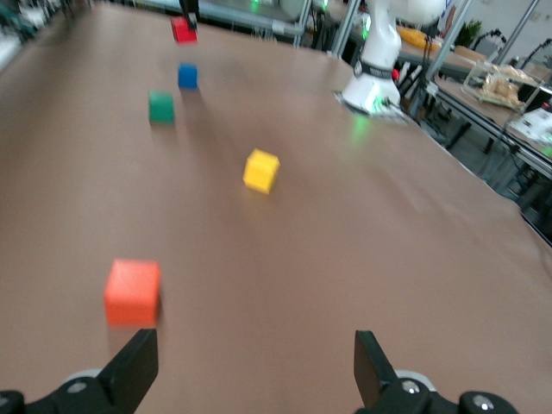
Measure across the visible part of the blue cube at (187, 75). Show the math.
Physical size ~ 6.4 cm
Edge pixels: (187, 87), (188, 63)
Apparent size = sqrt((188 - 187)**2 + (87 - 63)**2) = 24 px
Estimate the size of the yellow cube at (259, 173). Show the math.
Physical size ~ 7.4 cm
Edge pixels: (254, 189), (266, 153)
Apparent size = sqrt((266 - 254)**2 + (189 - 153)**2) = 38 px
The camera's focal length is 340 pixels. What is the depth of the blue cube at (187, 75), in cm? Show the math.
Depth = focal length * physical size / apparent size = 340 * 6.4 / 24 = 90.7 cm
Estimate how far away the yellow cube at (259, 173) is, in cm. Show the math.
Depth = focal length * physical size / apparent size = 340 * 7.4 / 38 = 66.2 cm
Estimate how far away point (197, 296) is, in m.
0.425
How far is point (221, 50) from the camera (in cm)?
133.9
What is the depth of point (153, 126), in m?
0.731
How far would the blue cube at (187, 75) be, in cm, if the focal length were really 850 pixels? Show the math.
Depth = focal length * physical size / apparent size = 850 * 6.4 / 24 = 226.7 cm
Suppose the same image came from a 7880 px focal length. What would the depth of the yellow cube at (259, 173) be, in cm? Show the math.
Depth = focal length * physical size / apparent size = 7880 * 7.4 / 38 = 1534.5 cm
